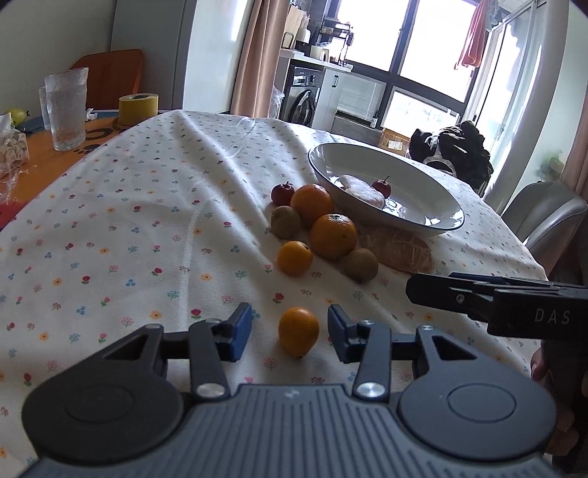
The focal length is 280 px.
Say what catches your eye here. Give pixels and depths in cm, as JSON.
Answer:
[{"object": "small round orange kumquat", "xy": [298, 332], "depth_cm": 14.2}, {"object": "floral-clothed counter", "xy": [129, 221], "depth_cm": 20.7}, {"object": "red crabapple", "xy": [282, 193], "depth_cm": 26.7}]

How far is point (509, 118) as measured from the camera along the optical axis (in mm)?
1068

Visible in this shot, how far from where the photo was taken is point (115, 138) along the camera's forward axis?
0.31 metres

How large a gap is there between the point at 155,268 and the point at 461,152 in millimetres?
1283

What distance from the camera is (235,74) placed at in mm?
1030

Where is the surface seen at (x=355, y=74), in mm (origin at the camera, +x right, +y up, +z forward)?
(668, 1775, 2379)

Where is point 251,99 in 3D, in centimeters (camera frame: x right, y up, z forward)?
(-18.1, 68.4, 113.8)

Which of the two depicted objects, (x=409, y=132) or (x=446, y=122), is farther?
(x=409, y=132)

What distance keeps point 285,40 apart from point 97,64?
1.15 meters

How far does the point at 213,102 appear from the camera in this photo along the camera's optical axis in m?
1.01

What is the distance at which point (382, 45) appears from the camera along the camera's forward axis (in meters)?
2.11

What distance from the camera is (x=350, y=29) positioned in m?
2.04

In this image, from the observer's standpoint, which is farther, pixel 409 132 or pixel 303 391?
pixel 409 132

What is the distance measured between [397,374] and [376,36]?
3.04m

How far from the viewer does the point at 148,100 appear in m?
0.40

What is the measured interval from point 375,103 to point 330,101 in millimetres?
563

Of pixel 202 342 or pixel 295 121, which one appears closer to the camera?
pixel 202 342

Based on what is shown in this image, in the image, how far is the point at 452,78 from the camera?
6.366ft
